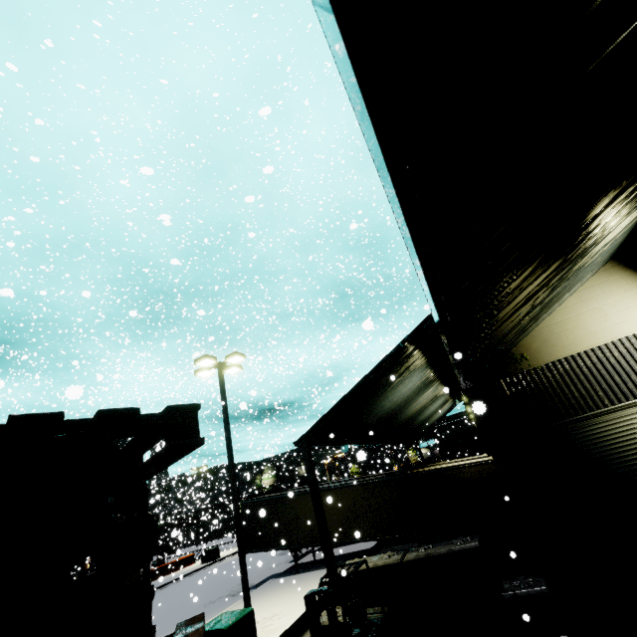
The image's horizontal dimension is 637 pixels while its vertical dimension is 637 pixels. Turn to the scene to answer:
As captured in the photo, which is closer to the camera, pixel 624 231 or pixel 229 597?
pixel 624 231

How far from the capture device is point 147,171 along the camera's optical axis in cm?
423

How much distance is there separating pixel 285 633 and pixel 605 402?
12.2 metres

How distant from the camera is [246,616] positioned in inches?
385

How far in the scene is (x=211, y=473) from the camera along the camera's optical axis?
7988 cm

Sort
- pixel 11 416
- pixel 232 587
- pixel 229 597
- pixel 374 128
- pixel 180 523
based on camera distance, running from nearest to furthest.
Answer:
pixel 11 416 < pixel 374 128 < pixel 229 597 < pixel 232 587 < pixel 180 523

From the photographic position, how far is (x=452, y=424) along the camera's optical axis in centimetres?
7125

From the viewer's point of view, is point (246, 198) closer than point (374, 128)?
No

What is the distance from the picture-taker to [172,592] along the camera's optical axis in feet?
79.7

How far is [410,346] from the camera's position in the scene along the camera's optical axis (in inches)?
444

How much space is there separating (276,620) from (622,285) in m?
16.0

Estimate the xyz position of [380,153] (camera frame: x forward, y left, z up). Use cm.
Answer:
(175, -34, 90)

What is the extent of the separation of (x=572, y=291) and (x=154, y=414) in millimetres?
10816

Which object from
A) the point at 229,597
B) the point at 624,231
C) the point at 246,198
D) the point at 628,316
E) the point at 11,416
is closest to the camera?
the point at 11,416

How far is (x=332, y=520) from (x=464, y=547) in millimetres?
11857

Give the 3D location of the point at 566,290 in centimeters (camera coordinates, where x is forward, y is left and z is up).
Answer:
(812, -633, 72)

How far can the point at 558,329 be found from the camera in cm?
918

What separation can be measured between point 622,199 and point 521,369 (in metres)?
5.30

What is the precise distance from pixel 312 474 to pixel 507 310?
840 centimetres

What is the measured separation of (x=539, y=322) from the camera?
9242 mm

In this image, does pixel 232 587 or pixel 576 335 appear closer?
pixel 576 335

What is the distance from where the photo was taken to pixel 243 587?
35.4ft

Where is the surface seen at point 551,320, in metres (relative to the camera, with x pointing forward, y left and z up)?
(9.33, -6.84, -0.07)
